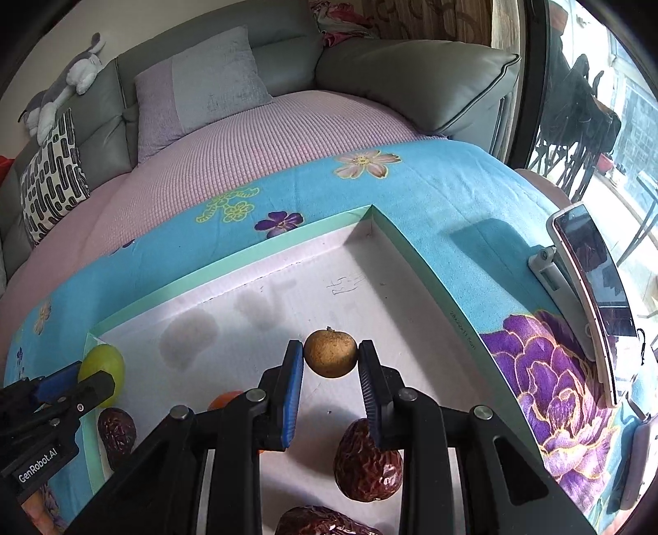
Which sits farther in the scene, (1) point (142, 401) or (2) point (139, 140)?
(2) point (139, 140)

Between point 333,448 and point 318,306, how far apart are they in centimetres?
9.5

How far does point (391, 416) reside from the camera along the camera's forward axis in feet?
0.230

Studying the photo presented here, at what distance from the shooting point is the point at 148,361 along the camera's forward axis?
165mm

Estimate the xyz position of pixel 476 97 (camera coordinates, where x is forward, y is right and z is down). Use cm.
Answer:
(29.5, 26.2, -32.6)

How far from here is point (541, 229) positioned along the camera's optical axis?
18.8 centimetres

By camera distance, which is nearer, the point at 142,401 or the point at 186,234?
the point at 142,401

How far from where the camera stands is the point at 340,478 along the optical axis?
93 millimetres

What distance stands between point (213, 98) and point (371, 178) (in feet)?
1.740

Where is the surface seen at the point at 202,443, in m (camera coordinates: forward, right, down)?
(0.061, -0.040, 0.051)

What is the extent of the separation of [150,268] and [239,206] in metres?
0.125

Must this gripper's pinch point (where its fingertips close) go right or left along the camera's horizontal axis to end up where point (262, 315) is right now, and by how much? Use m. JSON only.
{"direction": "left", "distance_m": 0.049}

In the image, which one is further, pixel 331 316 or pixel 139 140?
pixel 139 140

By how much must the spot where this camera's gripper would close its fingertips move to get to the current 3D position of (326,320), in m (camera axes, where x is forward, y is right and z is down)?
(0.039, -0.002, -0.011)

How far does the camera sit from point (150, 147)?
18.88 inches

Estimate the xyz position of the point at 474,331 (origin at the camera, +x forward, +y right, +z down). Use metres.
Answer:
(0.120, 0.081, 0.027)

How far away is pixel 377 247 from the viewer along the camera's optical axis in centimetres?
19.6

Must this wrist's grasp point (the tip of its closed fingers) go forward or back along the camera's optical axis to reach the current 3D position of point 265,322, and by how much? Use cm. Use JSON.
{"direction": "forward", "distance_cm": 4.5}

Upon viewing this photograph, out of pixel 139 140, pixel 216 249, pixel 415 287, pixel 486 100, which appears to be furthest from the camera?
pixel 139 140

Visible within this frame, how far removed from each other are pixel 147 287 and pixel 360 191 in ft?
0.804

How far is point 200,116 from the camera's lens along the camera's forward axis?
47.9 cm

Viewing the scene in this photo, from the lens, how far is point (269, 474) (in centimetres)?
11.4

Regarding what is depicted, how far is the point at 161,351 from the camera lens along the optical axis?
0.556 ft

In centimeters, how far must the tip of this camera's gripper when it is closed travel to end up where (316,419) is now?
4.4

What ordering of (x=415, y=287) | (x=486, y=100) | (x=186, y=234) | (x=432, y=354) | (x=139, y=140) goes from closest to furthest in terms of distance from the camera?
(x=432, y=354), (x=415, y=287), (x=186, y=234), (x=486, y=100), (x=139, y=140)

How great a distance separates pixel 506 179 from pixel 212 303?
352 millimetres

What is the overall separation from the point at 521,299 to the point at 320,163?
0.873 ft
